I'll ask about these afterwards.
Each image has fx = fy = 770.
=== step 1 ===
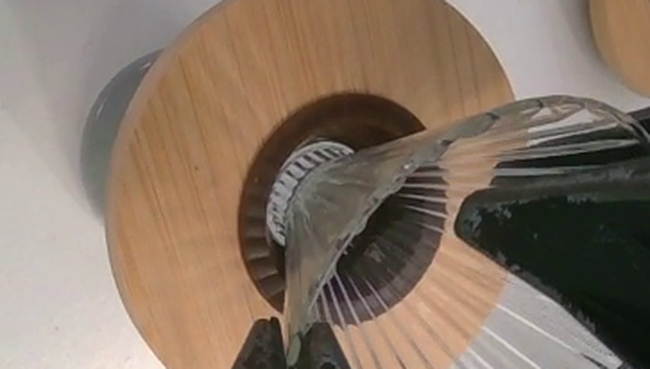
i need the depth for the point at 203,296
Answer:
183 mm
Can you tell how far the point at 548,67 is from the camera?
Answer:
408 mm
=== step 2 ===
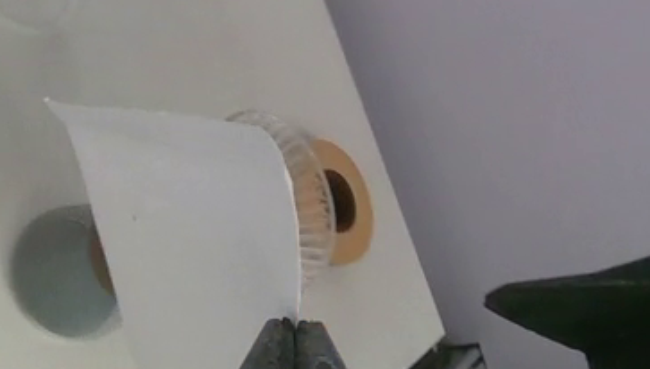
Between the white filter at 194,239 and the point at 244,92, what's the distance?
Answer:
545 mm
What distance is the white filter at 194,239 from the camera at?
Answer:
174 mm
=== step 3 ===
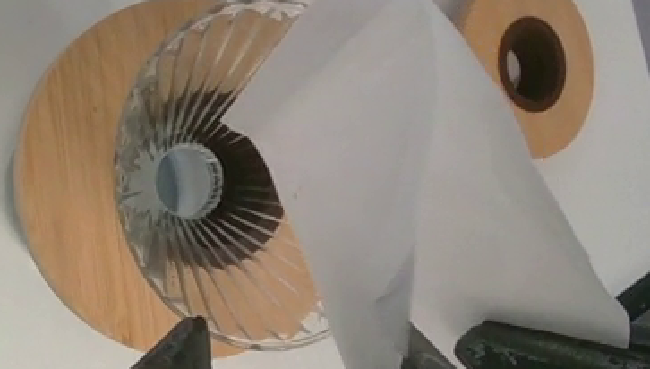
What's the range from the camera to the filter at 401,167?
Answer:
144 mm
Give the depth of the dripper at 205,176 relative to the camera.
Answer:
267 mm
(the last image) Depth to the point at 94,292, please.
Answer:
233 mm
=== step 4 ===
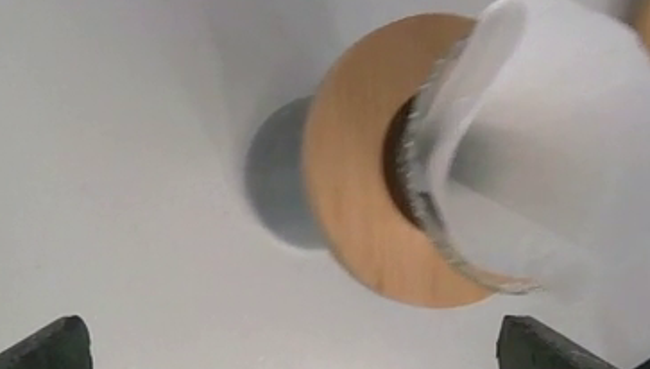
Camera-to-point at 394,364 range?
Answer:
467 mm
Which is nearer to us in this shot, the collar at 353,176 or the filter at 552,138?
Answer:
the filter
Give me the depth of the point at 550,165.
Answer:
253 mm
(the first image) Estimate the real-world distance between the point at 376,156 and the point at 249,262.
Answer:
40 mm
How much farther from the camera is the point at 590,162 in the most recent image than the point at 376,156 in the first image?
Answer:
76 mm
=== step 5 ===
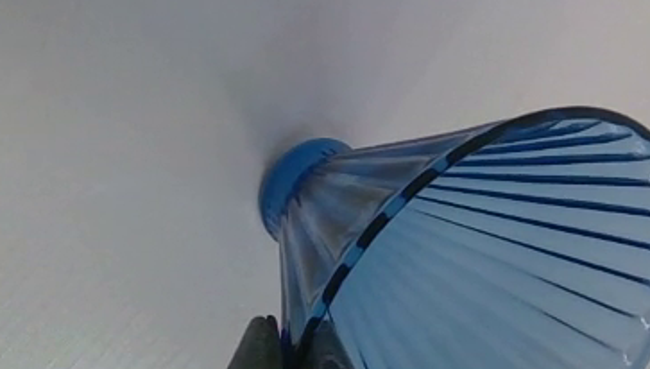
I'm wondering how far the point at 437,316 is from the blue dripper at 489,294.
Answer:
13 mm
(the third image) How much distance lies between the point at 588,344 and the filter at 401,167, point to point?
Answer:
50 mm
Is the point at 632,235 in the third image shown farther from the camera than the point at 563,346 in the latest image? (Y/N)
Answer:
Y
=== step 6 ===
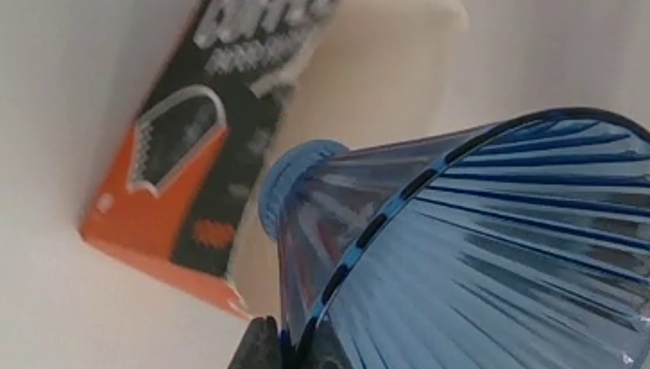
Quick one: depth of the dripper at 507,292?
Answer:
179 mm
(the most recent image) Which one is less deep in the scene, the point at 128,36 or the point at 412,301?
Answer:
the point at 412,301
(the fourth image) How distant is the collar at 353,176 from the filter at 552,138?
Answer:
80 mm
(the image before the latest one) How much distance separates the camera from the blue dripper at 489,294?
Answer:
178 mm
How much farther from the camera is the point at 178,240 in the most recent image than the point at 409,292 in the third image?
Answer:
122 mm
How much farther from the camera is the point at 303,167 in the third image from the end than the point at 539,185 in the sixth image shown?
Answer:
133 mm
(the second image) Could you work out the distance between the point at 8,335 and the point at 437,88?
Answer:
558 mm
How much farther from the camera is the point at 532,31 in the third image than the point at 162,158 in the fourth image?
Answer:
101 mm
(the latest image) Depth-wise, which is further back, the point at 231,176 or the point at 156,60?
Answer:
the point at 156,60
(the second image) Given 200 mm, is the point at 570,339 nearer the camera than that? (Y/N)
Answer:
N
